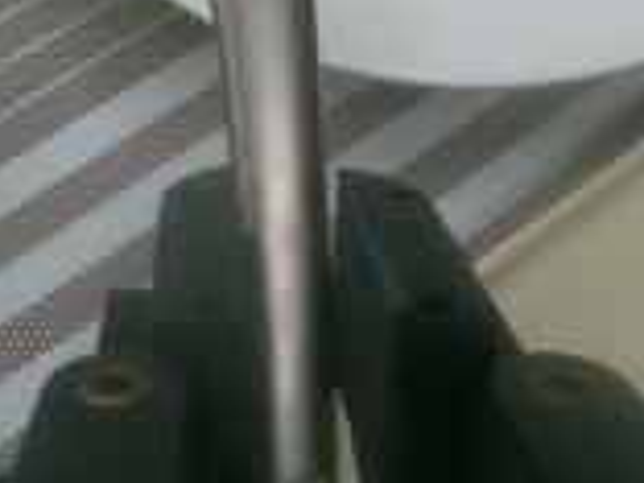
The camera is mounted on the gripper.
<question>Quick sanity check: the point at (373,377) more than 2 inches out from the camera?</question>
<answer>yes</answer>
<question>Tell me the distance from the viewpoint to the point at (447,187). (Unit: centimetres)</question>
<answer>21.6 centimetres</answer>
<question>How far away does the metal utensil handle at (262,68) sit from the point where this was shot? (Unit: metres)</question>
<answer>0.095 metres</answer>
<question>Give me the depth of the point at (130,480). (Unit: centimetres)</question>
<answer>6.0 centimetres</answer>
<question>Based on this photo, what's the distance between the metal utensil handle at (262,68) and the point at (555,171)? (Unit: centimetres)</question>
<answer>14.1 centimetres</answer>
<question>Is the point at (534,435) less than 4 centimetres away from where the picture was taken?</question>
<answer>no</answer>
